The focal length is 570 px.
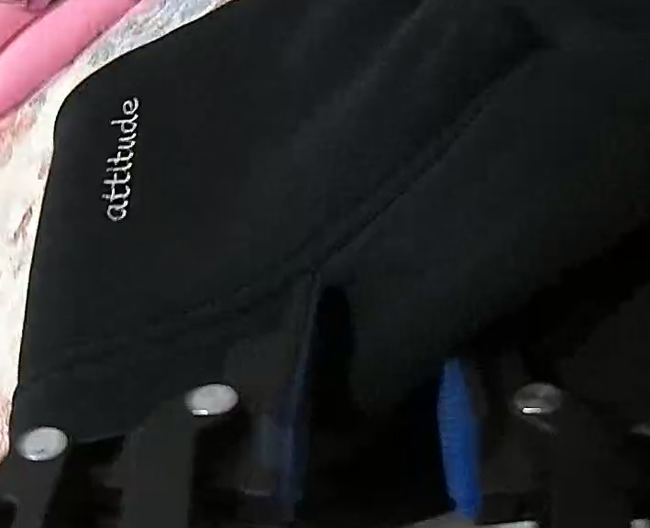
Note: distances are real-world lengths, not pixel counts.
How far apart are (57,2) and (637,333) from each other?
120.9 cm

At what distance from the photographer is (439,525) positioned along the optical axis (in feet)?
0.400

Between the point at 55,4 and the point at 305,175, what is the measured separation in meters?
1.121

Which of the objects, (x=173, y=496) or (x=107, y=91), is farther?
(x=107, y=91)

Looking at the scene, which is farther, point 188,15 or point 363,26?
point 188,15

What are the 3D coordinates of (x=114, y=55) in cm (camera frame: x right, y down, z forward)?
(-20.1, -18.6, 47.8)

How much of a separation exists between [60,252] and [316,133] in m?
0.105

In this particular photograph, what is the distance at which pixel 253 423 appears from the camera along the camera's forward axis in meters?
0.082

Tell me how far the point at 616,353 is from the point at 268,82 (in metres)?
0.143

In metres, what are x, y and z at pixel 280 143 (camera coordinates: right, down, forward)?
(-0.014, -0.037, 0.172)

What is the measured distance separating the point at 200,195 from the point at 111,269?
38 mm

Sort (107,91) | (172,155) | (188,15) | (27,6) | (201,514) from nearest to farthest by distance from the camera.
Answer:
(201,514) → (172,155) → (107,91) → (188,15) → (27,6)

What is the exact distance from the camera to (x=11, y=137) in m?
0.527

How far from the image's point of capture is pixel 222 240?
0.162 metres

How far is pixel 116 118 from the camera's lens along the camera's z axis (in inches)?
8.65

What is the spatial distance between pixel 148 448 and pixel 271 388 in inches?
0.90

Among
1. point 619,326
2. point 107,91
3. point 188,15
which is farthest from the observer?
point 188,15

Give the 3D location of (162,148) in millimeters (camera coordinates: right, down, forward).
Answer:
(-60, -41, 199)

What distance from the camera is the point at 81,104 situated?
0.240m

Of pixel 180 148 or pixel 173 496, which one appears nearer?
pixel 173 496

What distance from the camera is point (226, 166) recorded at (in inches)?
7.05

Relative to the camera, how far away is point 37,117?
0.511 meters

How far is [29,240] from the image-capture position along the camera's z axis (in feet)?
1.201
